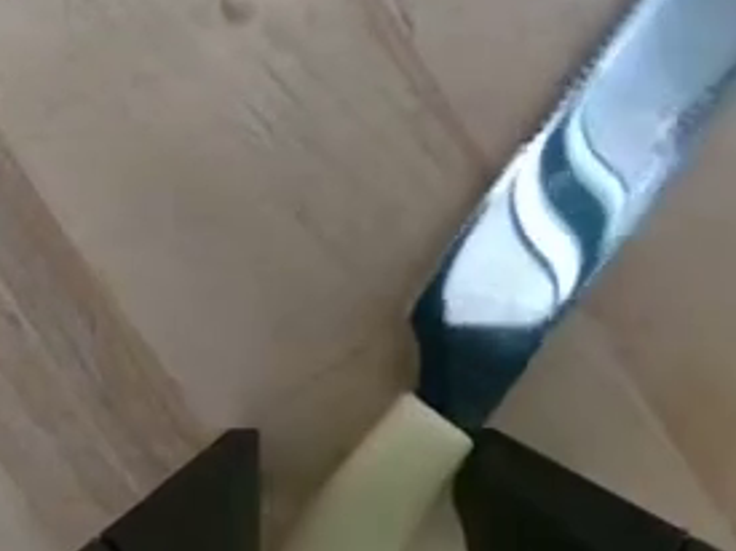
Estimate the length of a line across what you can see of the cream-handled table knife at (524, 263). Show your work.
Real size ≈ 1.4 cm
Endpoints: (468, 222), (572, 298)
Apparent size = √((572 − 468)² + (298 − 222)²) = 129 px
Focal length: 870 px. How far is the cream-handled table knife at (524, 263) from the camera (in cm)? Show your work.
Distance from the camera = focal length × real size / apparent size = 870 × 1.4 / 129 = 9.4 cm
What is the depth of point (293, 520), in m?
0.099
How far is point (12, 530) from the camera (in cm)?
9.9
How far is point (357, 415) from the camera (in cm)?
9.7
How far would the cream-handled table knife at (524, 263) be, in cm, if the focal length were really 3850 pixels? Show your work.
Distance from the camera = focal length × real size / apparent size = 3850 × 1.4 / 129 = 41.8 cm
